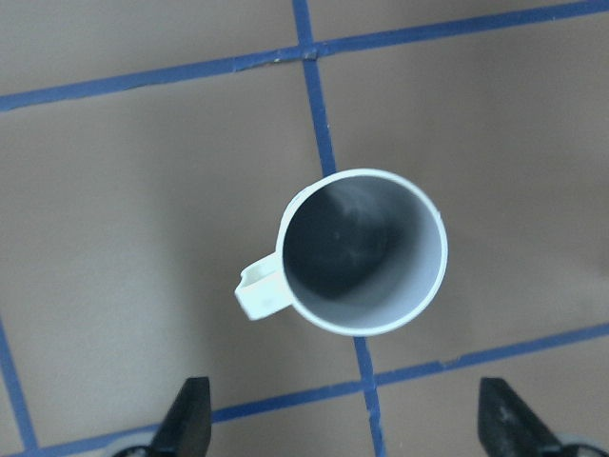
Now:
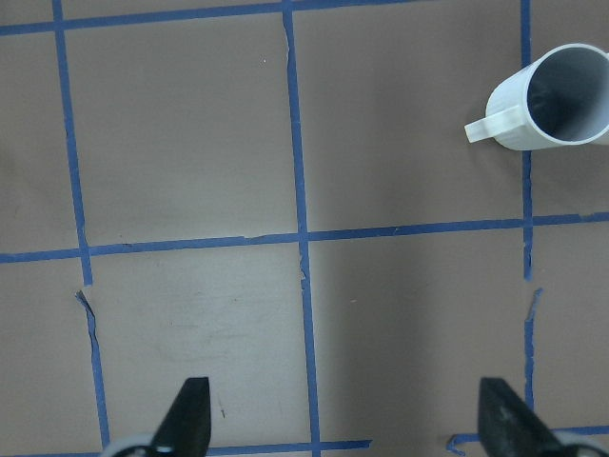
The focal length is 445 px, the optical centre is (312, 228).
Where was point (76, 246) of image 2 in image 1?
out of view
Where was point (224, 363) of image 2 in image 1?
out of view
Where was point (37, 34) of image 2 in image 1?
out of view
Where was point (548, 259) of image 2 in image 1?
[406, 426]
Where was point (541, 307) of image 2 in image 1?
out of view
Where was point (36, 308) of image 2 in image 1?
out of view
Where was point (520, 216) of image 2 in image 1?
[359, 377]
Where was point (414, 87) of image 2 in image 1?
[173, 223]
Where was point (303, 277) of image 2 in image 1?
out of view
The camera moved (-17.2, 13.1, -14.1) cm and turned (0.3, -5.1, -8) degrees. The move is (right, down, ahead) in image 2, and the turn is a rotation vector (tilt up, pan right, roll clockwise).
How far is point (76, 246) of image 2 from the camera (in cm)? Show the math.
In image 1: out of view, so can't triangulate
Depth by eye: about 48.0 cm
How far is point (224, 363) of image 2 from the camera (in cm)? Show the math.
In image 1: out of view, so can't triangulate
Depth by eye: about 49.1 cm
